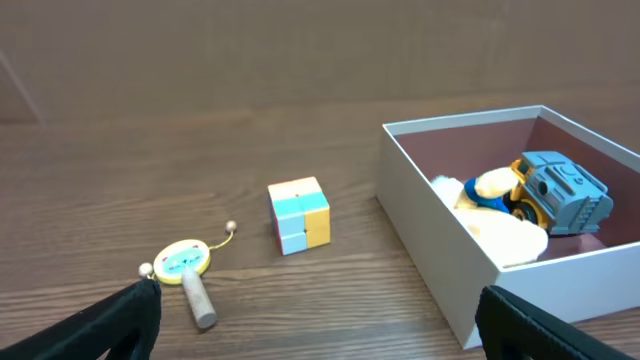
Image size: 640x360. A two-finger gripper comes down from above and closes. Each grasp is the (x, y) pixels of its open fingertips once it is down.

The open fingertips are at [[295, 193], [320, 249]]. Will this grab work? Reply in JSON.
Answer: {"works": true}

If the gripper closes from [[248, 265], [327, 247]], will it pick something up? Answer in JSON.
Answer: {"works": false, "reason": "misses"}

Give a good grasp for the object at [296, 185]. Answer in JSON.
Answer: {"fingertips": [[264, 228], [333, 212]]}

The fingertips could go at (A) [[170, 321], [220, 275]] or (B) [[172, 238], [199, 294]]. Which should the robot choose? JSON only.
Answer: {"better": "A", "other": "finger_hits_object"}

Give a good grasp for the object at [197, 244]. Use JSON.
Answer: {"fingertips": [[168, 321], [223, 269]]}

